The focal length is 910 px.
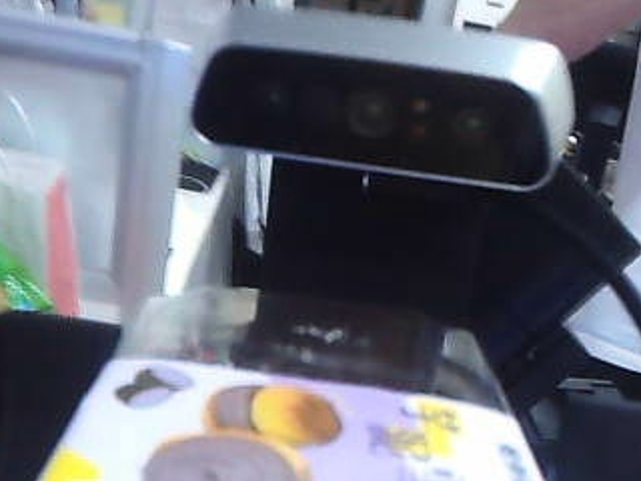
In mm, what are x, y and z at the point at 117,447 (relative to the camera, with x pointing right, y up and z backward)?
(-21, -22, -95)

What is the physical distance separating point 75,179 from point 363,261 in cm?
91.7

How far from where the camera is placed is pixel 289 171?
0.654ft

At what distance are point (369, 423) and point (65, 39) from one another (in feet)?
3.233

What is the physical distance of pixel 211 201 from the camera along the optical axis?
1.897 metres

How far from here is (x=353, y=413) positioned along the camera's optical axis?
10.7 cm

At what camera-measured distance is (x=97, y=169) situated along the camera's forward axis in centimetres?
107.2

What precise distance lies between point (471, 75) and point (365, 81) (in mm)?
20

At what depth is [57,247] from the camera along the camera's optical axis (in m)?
0.993

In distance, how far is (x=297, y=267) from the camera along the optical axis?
0.206 metres

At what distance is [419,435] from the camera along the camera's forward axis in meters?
0.103

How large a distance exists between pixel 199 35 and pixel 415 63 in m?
2.040

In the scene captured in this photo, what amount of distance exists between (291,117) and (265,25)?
0.058ft

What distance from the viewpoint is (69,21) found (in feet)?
3.392

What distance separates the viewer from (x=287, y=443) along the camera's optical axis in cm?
9.9

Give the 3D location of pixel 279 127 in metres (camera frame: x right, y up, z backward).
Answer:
(-0.008, 0.022, -0.180)

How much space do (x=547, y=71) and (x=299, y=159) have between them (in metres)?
0.050

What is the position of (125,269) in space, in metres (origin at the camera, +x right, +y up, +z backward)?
(-0.231, -0.036, -1.097)
